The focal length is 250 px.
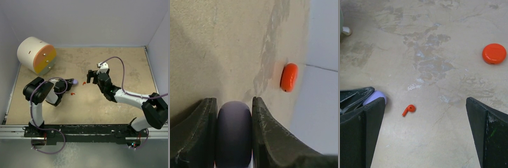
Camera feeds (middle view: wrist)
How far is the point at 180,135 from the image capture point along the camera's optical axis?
0.287ft

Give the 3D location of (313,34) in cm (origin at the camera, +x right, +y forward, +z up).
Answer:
(17.4, 71.7, 14.5)

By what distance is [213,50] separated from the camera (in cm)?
14.4

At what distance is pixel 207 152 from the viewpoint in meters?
0.103

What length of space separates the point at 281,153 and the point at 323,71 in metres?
0.852

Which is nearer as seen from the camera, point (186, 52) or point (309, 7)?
point (186, 52)

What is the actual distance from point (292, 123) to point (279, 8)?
23.35 inches

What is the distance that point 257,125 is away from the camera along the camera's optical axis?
0.333 feet

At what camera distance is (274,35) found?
11.36 inches

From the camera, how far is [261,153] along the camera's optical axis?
0.081 m

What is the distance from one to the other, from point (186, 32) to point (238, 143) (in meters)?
0.058

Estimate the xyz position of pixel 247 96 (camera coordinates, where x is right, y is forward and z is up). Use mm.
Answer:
(-7, 236, -11)

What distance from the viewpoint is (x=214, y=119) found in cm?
12.2

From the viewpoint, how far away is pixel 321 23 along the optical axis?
0.661 m

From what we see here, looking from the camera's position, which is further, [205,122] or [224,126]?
[224,126]

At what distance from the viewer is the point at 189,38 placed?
0.379 feet

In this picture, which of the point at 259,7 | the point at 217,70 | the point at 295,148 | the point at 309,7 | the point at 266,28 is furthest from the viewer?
the point at 309,7

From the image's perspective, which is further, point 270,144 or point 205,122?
point 205,122

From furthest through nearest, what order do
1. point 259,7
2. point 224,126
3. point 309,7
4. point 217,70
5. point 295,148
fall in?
point 309,7, point 259,7, point 217,70, point 224,126, point 295,148

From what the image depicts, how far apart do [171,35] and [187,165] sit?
5.7cm

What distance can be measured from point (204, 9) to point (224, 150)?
0.070 m

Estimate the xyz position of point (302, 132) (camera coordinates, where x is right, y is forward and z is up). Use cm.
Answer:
(15.3, 80.7, -15.2)

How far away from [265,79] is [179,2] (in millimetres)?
204
